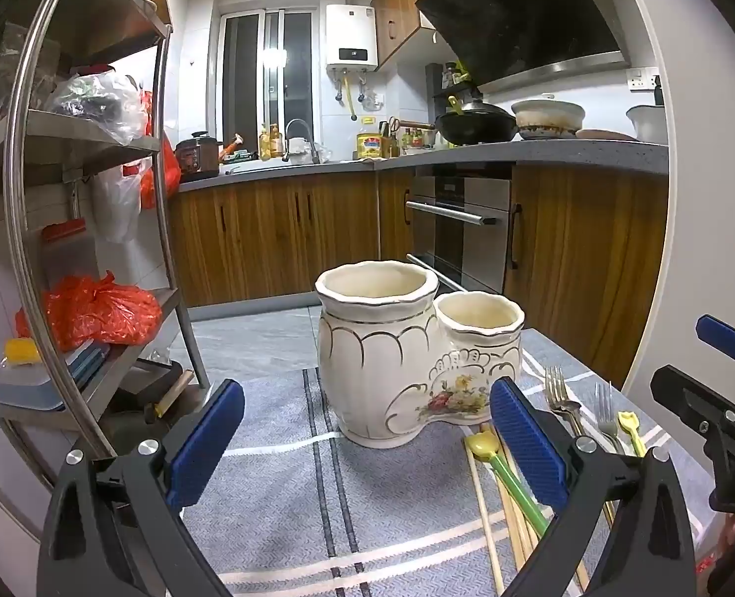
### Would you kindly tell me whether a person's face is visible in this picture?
No, there isn't one.

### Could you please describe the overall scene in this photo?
A cream ceramic double pot with floral decoration stands on a grey striped cloth, with forks, chopsticks and small spoon-like utensils lying beside it. Behind it is a kitchen with wood-grain cabinets, a dark countertop and a window, and a metal shelf holding bags and containers stands on the left. Dark gripper jaws with blue pads reach in from the bottom of the view.

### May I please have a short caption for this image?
A robot gripper faces a decorated ceramic pot and scattered utensils in a home kitchen.

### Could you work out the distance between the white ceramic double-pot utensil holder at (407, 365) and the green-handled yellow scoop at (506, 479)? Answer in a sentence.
Taking depth into account, the white ceramic double-pot utensil holder at (407, 365) and the green-handled yellow scoop at (506, 479) are 12.0 cm apart.

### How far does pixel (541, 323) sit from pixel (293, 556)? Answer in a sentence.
A string stretched from pixel (293, 556) to pixel (541, 323) would measure 62.2 cm.

